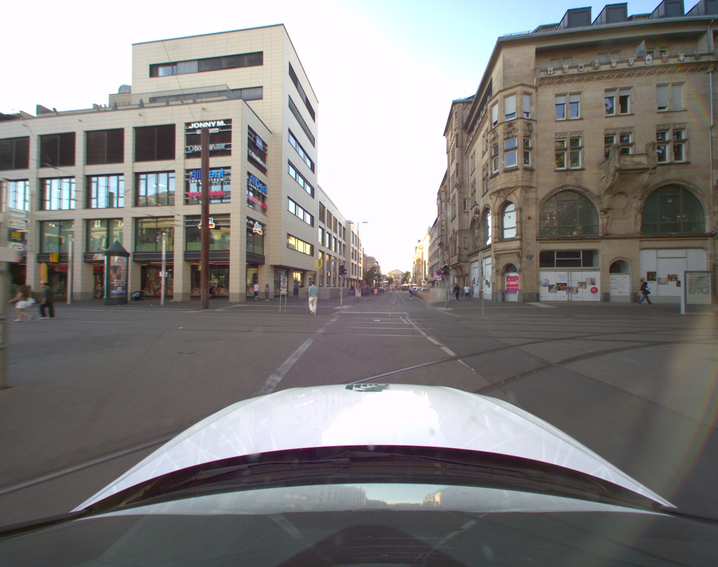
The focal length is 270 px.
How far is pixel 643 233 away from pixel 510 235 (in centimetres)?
922

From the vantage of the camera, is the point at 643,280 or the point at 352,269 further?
the point at 352,269

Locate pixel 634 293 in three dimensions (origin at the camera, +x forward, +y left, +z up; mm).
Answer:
(20254, -20381, -895)

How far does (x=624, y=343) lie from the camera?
782 centimetres

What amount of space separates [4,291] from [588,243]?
28.4 m

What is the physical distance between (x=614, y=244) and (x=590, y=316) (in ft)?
31.4

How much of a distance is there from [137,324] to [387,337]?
1056 cm

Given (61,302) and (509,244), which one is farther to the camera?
(61,302)

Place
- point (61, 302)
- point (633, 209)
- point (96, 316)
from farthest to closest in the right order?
point (61, 302) → point (633, 209) → point (96, 316)

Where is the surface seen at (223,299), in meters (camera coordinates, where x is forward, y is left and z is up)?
(29.17, 15.25, -1.85)

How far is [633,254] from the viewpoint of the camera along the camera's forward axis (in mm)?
20264

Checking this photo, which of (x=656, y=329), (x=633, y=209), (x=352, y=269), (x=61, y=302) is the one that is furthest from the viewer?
(x=352, y=269)

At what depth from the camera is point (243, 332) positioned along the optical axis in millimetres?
9301

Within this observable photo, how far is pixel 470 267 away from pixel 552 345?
26.5 metres

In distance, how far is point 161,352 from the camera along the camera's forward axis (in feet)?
20.6

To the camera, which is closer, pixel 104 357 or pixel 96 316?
pixel 104 357

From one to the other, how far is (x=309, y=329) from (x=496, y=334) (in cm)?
669

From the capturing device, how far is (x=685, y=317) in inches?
575

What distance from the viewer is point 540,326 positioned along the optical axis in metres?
11.3

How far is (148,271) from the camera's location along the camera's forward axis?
34.3m

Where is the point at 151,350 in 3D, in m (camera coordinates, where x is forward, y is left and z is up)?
(6.48, 5.13, -1.64)

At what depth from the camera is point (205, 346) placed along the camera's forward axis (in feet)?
23.2

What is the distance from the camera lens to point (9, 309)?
13.0 feet
